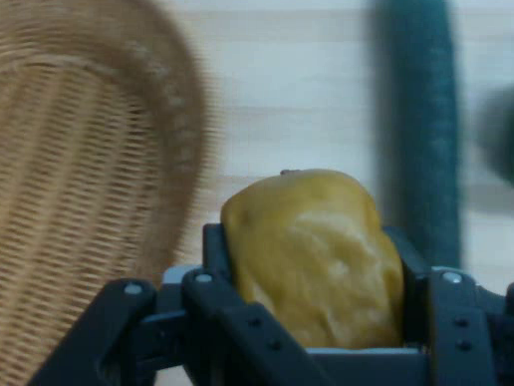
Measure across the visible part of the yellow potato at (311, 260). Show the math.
Physical span ≈ 4.2 cm
Endpoints: (233, 265), (400, 255)
Span in the image = sqrt((400 - 233)^2 + (265 - 255)^2) = 167 px
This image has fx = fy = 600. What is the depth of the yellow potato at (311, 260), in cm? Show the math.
Distance from the camera = focal length * physical span / span in the image = 600 * 4.2 / 167 = 15.1 cm
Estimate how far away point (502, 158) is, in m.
0.365
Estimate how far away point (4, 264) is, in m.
0.392
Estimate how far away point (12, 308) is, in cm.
38.3
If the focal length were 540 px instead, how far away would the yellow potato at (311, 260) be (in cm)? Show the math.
Distance from the camera = focal length * physical span / span in the image = 540 * 4.2 / 167 = 13.6 cm
